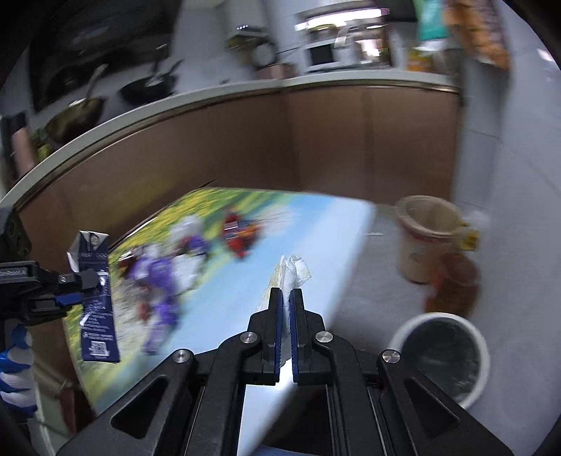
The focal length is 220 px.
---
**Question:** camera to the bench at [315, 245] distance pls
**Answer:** ~35.7cm

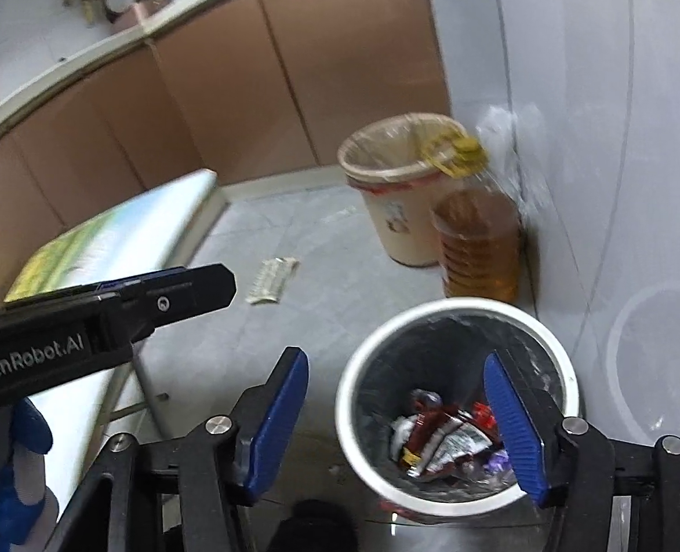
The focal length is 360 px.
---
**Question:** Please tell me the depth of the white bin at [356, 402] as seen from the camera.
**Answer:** ~37.7cm

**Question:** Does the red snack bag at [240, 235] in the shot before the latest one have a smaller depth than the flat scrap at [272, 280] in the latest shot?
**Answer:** Yes

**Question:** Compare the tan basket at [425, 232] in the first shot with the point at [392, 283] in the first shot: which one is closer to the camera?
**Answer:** The tan basket at [425, 232] in the first shot

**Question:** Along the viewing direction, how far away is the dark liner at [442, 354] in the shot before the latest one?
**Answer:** ~39.2cm

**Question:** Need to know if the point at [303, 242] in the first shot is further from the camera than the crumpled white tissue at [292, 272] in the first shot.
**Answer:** Yes

